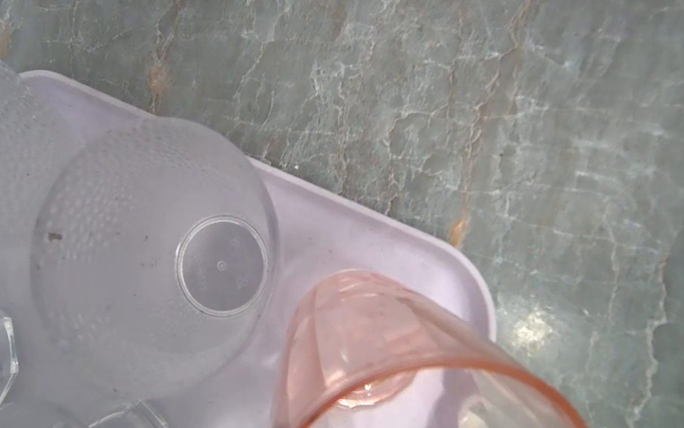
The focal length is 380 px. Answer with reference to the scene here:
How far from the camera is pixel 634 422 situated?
0.18 meters

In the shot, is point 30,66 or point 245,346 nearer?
point 245,346

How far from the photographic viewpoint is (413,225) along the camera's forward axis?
7.31 inches

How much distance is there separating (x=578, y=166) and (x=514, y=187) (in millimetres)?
28

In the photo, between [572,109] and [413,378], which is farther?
[572,109]

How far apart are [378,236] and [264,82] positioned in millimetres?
93

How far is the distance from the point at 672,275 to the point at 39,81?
30.9cm

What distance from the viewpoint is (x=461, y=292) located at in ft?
0.58

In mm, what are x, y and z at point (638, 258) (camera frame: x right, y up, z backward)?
(123, -18, -188)

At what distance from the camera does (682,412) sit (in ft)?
0.58

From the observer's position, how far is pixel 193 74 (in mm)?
193

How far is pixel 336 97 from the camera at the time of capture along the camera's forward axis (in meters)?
0.19

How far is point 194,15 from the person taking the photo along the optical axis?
19.9cm

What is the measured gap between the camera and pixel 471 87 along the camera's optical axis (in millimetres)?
197

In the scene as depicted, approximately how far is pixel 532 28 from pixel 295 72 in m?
0.11

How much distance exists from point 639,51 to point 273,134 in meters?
0.17

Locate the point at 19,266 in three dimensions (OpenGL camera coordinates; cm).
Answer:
(-16.8, -2.5, -16.9)

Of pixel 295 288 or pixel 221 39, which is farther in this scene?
pixel 221 39

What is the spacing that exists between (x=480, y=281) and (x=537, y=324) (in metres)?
0.03

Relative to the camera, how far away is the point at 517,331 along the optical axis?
0.18 metres

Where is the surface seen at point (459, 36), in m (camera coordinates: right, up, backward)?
(0.054, 0.080, -0.202)
